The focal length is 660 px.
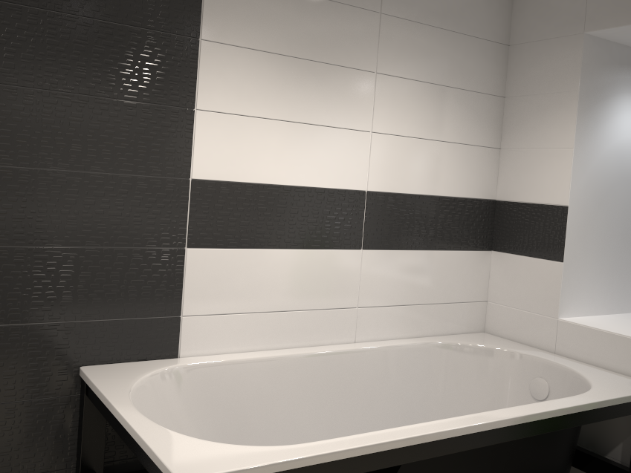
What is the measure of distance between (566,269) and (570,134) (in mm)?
669

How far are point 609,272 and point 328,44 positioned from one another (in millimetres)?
1894

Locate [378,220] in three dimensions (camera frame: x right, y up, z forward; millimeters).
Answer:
(304, 80, 3190)

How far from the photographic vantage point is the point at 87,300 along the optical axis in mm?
2459

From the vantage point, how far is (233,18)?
265 cm

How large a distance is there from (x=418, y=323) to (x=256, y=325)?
0.94 metres

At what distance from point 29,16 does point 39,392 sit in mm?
1344

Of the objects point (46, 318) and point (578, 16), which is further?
point (578, 16)

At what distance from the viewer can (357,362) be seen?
3.09 meters

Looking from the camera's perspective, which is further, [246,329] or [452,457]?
[246,329]

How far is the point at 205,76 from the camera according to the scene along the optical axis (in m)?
2.62

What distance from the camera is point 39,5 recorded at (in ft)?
7.36

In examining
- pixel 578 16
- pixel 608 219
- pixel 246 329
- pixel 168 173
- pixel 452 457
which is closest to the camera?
pixel 452 457

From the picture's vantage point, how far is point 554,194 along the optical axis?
332cm

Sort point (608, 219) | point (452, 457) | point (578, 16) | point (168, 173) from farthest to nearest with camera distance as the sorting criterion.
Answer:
point (608, 219) > point (578, 16) > point (168, 173) > point (452, 457)

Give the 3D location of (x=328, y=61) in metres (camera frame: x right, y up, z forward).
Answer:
(0.06, 0.79, 2.93)

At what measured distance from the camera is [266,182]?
2824 millimetres

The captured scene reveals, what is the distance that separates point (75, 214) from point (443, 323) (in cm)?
198

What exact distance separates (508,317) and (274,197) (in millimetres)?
1513

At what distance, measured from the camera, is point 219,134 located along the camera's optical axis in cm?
268

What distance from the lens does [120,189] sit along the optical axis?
97.6 inches

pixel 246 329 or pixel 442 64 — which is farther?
pixel 442 64

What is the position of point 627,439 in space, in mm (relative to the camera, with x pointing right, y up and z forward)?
(1380, -896, 3003)
